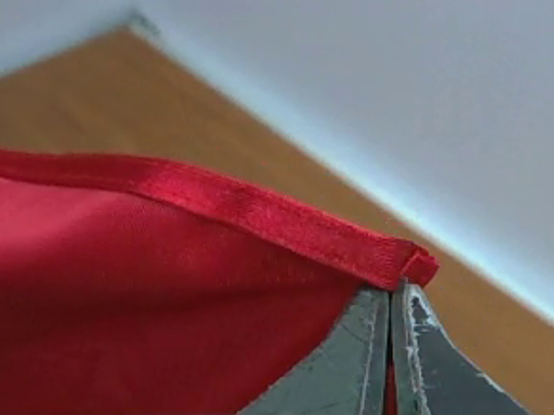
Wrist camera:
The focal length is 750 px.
does the surface at (484,309) sit closer to the lens than the surface at (131,91) does
Write 1 for yes and 0 for no.
Answer: 1
the depth at the surface at (424,319)? Use centimeters. Round it.
Answer: Depth: 12 cm.
Between the surface at (221,169) and the surface at (186,12), how much farther out is the latter? Use centimeters. Round it.
Answer: 14 cm.
Where along the depth axis is the surface at (517,82), counting from the camera? Use centimeters. Round it.
Answer: Roughly 72 cm from the viewpoint.
Give the depth of the surface at (213,46) relative to the camera. Use centimeters. Round it.
Answer: About 103 cm.
